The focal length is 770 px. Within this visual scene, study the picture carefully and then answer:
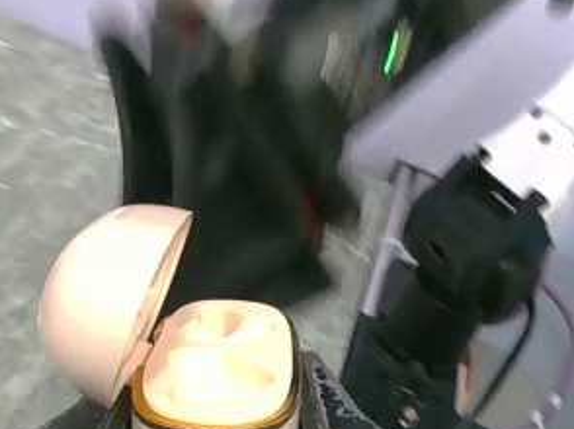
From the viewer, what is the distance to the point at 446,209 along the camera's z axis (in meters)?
0.475

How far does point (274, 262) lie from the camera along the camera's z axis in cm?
25.9

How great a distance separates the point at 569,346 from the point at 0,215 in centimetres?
46.5

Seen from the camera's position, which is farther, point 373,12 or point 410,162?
point 410,162

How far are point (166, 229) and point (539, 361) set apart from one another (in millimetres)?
557

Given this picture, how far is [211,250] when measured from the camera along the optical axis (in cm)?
24.9

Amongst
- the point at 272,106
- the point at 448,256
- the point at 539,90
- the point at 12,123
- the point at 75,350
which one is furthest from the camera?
the point at 539,90

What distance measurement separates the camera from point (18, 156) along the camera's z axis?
0.592 metres

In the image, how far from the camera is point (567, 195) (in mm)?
462

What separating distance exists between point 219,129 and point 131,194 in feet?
0.209

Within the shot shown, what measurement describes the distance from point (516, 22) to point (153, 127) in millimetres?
539

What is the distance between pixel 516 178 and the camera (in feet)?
1.528

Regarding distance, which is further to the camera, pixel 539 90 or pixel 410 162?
pixel 410 162

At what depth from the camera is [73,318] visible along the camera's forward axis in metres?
0.099

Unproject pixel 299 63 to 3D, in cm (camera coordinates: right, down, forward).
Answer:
(0.4, -4.6, 24.1)

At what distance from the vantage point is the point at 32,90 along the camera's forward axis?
2.235 ft

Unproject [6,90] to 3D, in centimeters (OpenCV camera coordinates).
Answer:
(-24.4, -10.8, 66.7)

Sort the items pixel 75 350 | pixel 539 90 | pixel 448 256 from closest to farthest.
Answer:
1. pixel 75 350
2. pixel 448 256
3. pixel 539 90

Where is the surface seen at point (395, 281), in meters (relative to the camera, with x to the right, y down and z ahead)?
(0.087, 0.055, 0.618)

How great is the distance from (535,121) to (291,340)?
1.292 ft

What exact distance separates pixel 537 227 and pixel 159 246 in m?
0.388

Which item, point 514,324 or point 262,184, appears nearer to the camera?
point 262,184

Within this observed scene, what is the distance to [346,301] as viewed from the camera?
59.1 centimetres
